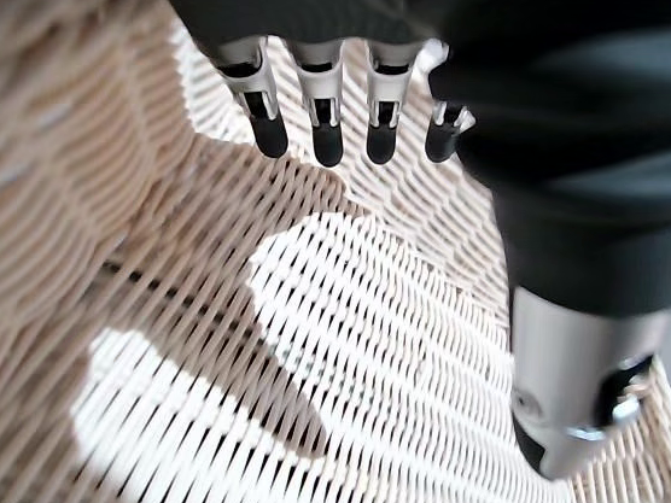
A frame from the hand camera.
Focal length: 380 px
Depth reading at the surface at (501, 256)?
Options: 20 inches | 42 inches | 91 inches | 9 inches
9 inches
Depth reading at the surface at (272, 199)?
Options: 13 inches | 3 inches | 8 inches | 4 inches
8 inches
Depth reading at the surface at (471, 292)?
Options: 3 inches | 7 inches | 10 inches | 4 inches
10 inches
